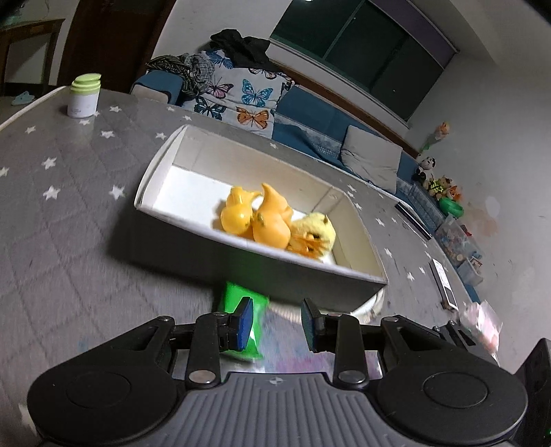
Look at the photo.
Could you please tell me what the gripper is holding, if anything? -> It doesn't appear to hold anything.
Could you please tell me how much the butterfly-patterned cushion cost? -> Sorry, the photo can't show that.
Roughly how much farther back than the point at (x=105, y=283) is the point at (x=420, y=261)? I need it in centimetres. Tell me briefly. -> Depth difference is 37.9 centimetres.
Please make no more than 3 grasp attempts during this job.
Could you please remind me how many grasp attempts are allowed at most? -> At most 3 attempts, please.
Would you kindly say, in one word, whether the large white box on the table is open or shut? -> Open
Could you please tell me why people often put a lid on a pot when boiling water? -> A lid keeps the heat in, so the water boils sooner.
